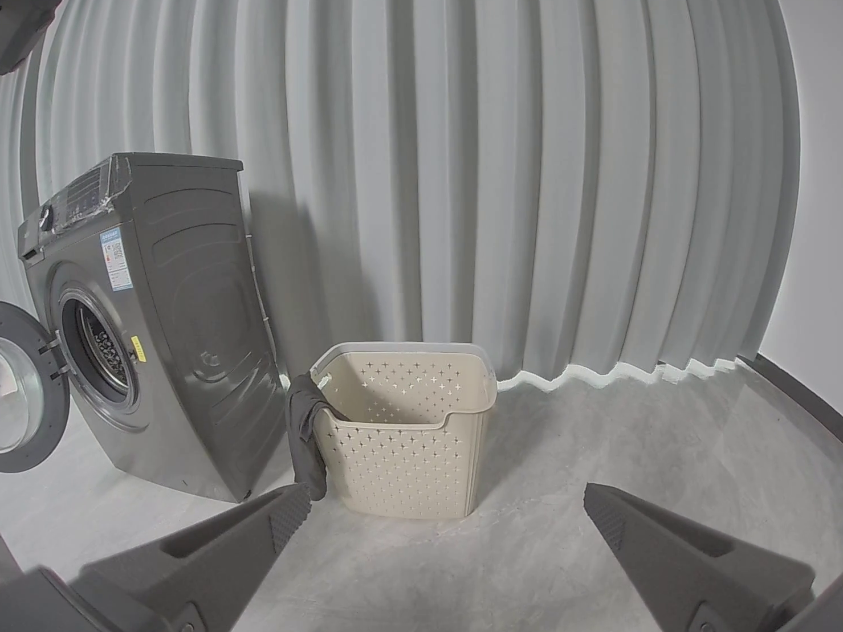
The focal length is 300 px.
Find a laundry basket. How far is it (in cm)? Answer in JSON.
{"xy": [405, 460], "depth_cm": 54.9}
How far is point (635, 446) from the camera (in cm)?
80.9
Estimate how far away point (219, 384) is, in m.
0.602
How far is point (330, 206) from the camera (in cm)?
85.2
